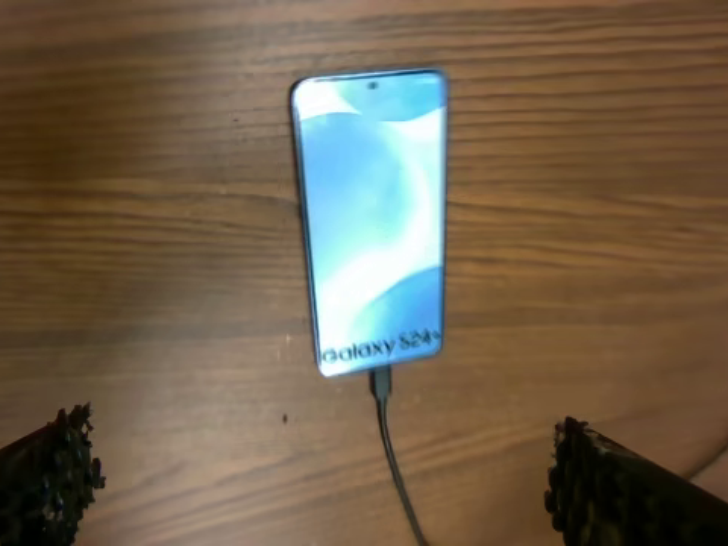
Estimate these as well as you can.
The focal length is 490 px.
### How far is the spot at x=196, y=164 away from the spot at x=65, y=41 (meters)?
0.070

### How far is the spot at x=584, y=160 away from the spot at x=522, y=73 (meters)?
0.067

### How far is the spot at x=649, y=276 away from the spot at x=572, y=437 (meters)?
0.291

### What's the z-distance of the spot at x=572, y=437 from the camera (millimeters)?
95

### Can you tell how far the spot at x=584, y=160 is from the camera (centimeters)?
29.2

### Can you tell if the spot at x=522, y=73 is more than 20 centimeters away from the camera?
yes

